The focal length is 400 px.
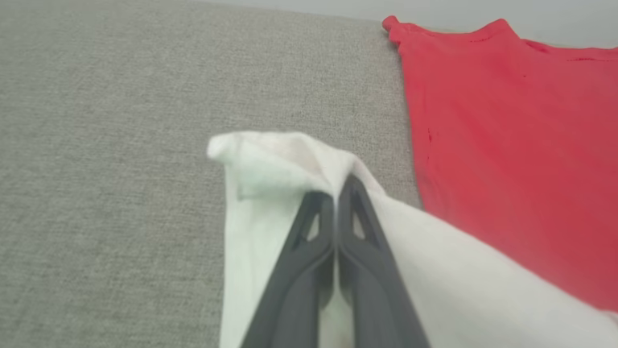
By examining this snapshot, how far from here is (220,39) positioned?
29.3 centimetres

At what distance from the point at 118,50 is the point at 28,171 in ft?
0.387

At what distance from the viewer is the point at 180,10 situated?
0.339 metres

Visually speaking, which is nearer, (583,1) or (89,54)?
(89,54)

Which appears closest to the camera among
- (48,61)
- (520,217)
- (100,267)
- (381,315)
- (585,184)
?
(381,315)

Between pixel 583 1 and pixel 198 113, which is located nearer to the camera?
pixel 198 113

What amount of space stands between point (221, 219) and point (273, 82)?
10.9 centimetres

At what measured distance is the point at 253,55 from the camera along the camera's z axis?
0.274m

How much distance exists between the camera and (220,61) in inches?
10.41

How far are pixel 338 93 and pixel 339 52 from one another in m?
0.061

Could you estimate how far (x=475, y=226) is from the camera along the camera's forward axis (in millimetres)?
165

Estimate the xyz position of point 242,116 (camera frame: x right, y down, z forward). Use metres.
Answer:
(-0.035, -0.031, 0.216)

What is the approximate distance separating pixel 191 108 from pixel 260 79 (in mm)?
49

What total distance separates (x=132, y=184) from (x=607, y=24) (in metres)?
0.611

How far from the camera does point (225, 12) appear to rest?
342 mm

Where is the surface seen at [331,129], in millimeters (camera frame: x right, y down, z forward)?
(12, -25, 214)

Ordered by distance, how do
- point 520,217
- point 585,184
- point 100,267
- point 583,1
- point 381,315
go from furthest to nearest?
1. point 583,1
2. point 585,184
3. point 520,217
4. point 100,267
5. point 381,315

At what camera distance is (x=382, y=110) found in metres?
0.229

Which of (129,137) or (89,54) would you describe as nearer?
(129,137)

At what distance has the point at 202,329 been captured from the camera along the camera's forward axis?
0.135 m

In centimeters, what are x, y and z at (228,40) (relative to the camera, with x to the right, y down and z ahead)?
(-5.9, -9.8, 29.4)

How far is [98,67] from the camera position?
0.821 ft

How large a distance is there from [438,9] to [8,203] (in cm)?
49.4
